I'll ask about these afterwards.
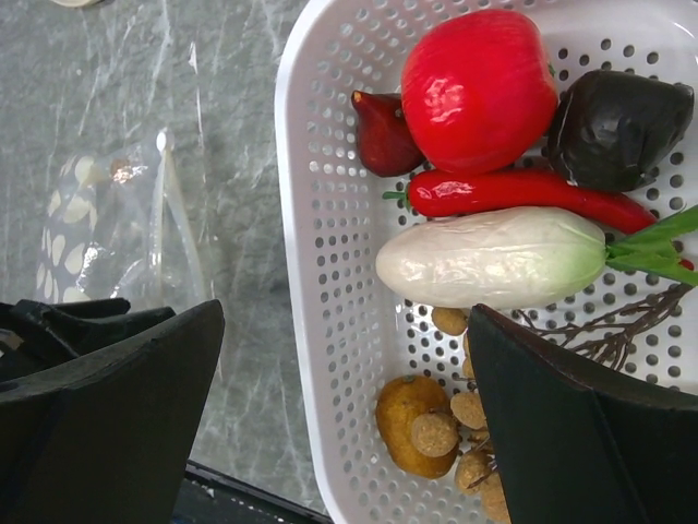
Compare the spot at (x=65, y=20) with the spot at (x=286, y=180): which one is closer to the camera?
the spot at (x=286, y=180)
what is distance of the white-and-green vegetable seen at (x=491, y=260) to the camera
~229 millimetres
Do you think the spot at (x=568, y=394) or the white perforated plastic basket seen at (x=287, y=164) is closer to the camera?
the spot at (x=568, y=394)
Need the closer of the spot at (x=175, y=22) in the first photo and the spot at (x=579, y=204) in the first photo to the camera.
the spot at (x=579, y=204) in the first photo
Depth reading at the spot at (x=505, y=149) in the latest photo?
~216 millimetres
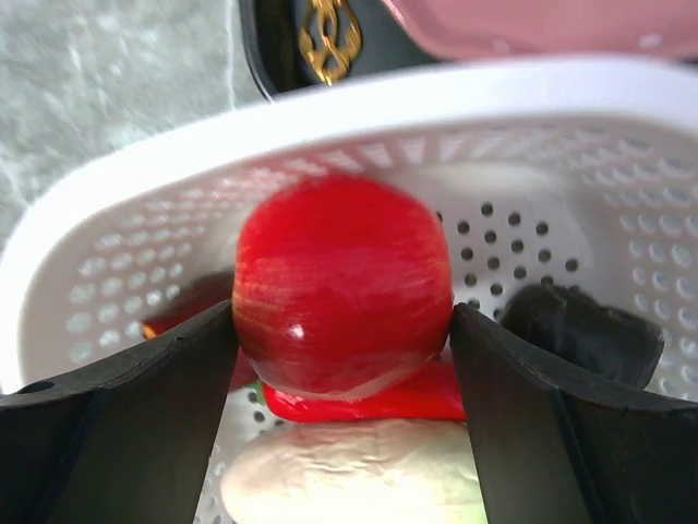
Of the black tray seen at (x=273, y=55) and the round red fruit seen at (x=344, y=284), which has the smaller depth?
the round red fruit
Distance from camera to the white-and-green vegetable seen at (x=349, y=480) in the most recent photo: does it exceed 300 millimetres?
no
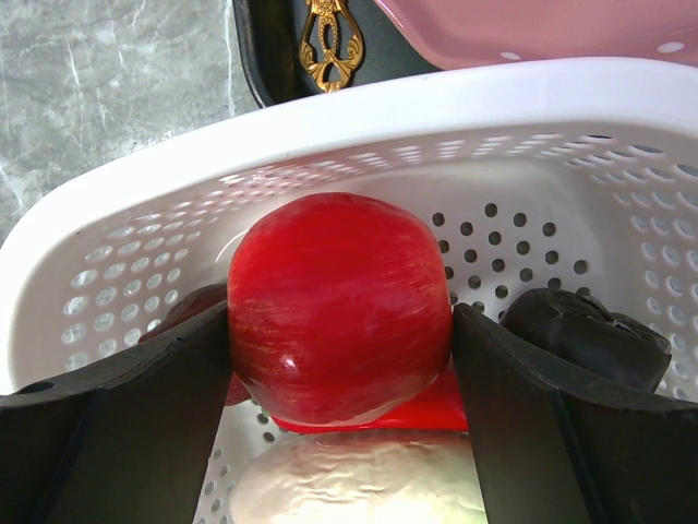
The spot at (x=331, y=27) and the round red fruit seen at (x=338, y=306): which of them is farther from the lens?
the spot at (x=331, y=27)
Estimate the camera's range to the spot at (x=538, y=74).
~84 millimetres
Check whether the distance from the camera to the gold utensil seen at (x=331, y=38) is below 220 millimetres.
yes
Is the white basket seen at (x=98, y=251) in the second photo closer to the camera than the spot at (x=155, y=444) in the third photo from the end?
no
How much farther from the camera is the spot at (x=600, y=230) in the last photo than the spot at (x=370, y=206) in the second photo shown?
37 millimetres
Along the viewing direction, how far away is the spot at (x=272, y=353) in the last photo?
~116 millimetres
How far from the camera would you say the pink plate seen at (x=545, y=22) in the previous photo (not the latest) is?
~149 millimetres
